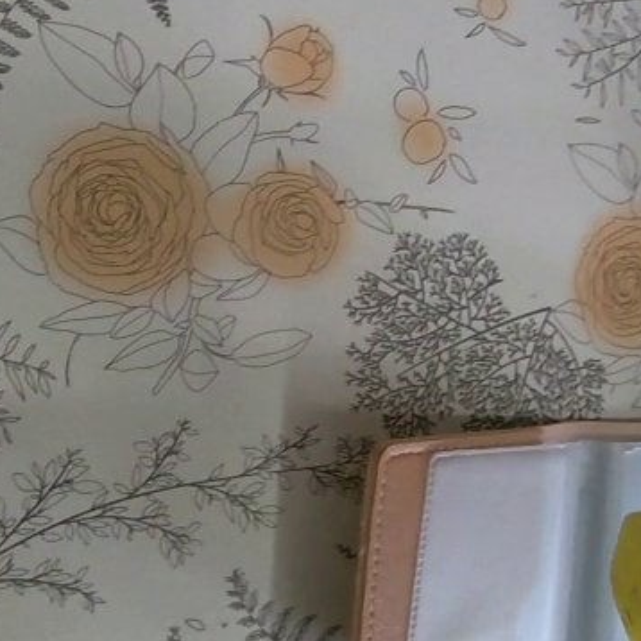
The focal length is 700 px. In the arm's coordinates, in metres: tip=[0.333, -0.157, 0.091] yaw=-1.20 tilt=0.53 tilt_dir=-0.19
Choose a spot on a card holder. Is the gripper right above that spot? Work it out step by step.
Card holder: at (486, 611)
Spot straight below the gripper: (166, 443)
Error right in the image ≈ 0.084 m
Error up in the image ≈ -0.050 m
Image right, in the arm's axes = (cos(yaw), sin(yaw)) = (cos(-1.20), sin(-1.20)) = (0.362, -0.932)
Image up, in the arm's axes = (-sin(yaw), cos(yaw)) = (0.932, 0.362)
Move = error right · image right + error up · image up = 0.084 · (0.362, -0.932) + (-0.050) · (0.932, 0.362) = (-0.016, -0.096) m
Goal = tip + move = (0.333, -0.157) + (-0.016, -0.096) = (0.317, -0.253) m
Length of the move = √((-0.016)² + (-0.096)²) = 0.097 m
Lined up (within 0.02 m)? 0.097 ≥ 0.02, so no
